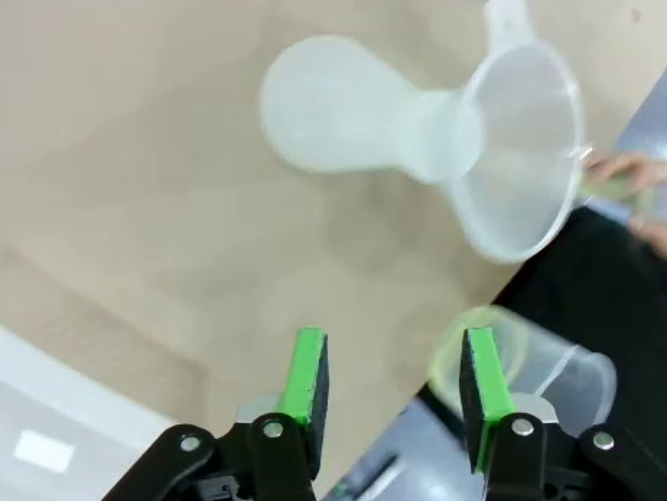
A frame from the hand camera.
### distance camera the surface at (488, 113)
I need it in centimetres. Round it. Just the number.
24

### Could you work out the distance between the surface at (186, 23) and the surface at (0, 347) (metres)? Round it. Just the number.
0.26

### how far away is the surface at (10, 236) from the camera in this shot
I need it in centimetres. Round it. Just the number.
33

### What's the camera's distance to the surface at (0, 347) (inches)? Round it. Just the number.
13

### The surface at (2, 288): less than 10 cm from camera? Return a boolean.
False

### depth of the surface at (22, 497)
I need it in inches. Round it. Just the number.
15

